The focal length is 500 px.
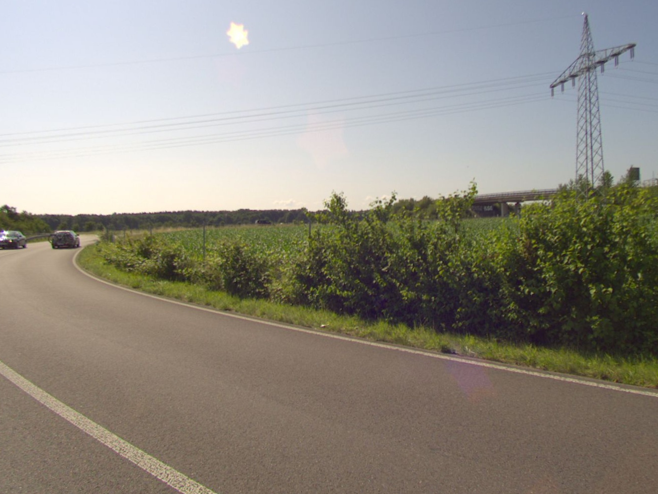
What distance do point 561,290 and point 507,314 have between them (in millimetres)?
881

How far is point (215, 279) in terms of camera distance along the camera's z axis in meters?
13.8

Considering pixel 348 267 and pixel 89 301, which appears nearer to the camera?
pixel 348 267

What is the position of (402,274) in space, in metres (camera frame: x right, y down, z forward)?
(1.34, 0.49, 9.12)

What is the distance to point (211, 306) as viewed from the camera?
38.0 feet

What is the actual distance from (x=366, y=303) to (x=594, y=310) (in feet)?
12.7

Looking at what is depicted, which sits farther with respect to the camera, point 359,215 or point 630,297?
point 359,215

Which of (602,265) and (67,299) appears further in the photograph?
(67,299)

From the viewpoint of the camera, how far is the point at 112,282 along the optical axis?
17244mm

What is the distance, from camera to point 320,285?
1084cm

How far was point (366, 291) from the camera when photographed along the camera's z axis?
938cm

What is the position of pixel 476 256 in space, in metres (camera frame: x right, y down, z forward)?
(2.39, 0.15, 8.12)

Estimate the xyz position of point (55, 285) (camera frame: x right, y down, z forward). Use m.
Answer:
(-8.53, 1.18, 15.76)

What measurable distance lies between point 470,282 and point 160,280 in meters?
11.1

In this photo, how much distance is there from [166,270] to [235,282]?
14.6ft

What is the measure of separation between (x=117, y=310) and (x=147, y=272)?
16.7 ft

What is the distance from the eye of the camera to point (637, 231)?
6.69 m

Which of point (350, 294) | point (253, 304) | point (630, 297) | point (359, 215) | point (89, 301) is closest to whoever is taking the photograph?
point (630, 297)

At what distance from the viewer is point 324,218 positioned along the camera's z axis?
10260 mm

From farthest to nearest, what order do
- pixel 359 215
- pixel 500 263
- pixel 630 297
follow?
pixel 359 215, pixel 500 263, pixel 630 297

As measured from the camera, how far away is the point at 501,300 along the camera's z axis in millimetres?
7895

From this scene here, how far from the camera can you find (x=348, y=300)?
10.4 metres

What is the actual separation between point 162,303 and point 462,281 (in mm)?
7390
